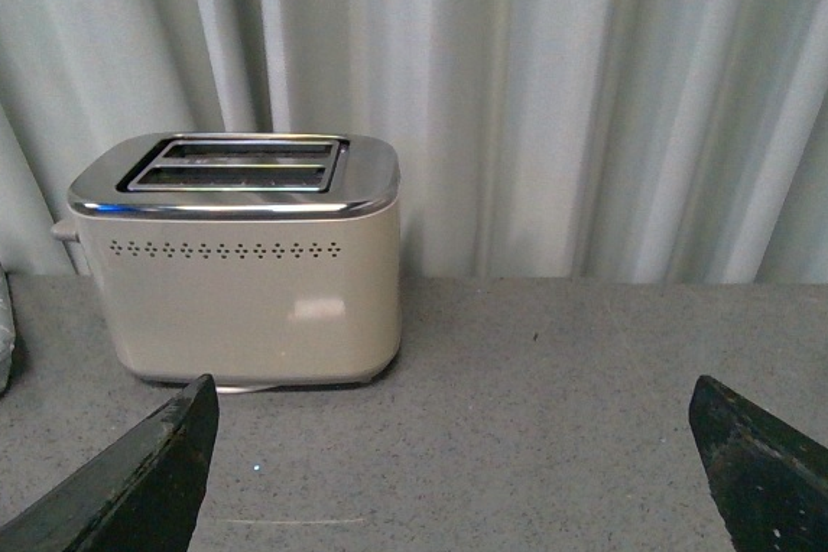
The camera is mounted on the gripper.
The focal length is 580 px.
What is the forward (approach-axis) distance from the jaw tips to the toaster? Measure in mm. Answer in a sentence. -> Only counting the approach direction, the toaster is forward of the fingertip plane by 286 mm.
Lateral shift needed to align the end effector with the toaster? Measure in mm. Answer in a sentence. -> The arm's lateral step to align the jaws with the toaster is 119 mm left.
